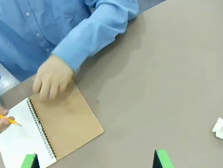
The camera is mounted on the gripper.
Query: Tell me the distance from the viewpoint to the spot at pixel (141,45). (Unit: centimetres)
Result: 58.6
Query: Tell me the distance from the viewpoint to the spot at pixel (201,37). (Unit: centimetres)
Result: 56.2
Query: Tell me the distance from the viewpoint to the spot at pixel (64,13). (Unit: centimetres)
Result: 58.6
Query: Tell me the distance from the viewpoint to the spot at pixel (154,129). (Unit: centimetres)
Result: 47.1
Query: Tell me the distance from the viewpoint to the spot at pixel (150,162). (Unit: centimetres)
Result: 43.7
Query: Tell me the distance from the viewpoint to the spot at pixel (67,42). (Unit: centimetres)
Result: 49.5
